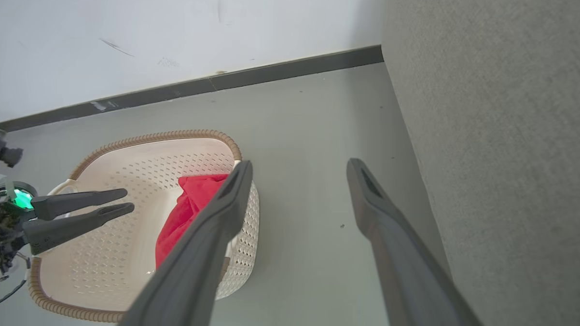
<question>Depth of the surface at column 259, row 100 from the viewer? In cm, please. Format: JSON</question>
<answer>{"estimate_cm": 54.6}</answer>
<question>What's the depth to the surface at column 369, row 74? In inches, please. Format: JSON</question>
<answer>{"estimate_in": 20.1}</answer>
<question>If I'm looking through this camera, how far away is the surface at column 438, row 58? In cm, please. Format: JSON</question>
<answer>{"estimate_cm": 20.0}</answer>
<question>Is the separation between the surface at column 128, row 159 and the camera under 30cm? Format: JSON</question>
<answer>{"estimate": false}</answer>
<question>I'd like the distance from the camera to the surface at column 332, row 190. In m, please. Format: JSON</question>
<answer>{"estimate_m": 0.411}</answer>
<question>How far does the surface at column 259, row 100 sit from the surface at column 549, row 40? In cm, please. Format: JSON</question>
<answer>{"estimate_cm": 48.5}</answer>
